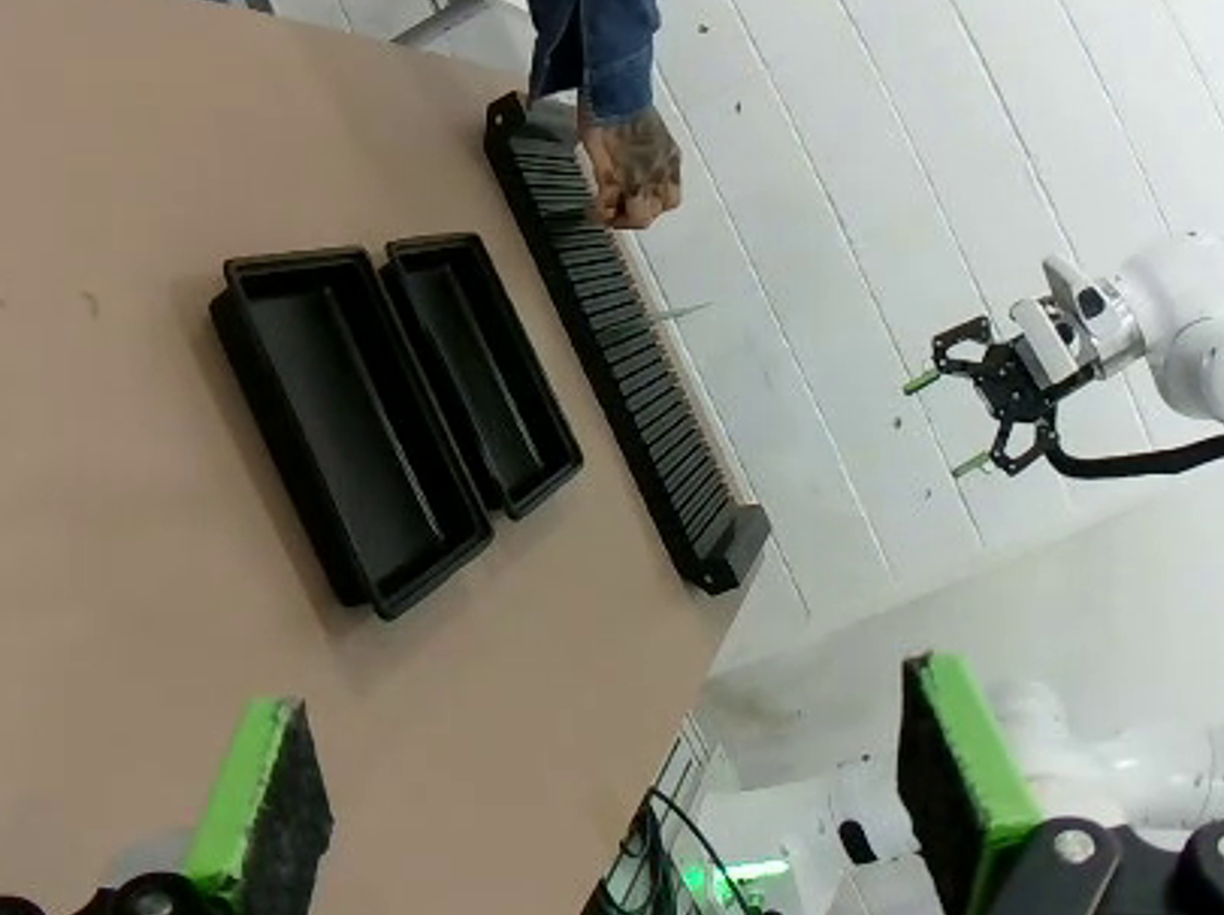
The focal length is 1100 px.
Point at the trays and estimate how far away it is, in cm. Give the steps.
Pixel: (403, 406)
Edge pixels: (276, 258), (428, 594)
Size in the image = √((428 − 276)² + (594 − 258)²) = 369 px
Actual size ≈ 19.2 cm
Distance from the camera = focal length × actual size ÷ size in the image = 1100 × 19.2 ÷ 369 = 57.2 cm
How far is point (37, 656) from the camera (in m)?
0.342
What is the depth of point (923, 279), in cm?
202.9
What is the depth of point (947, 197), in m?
1.998
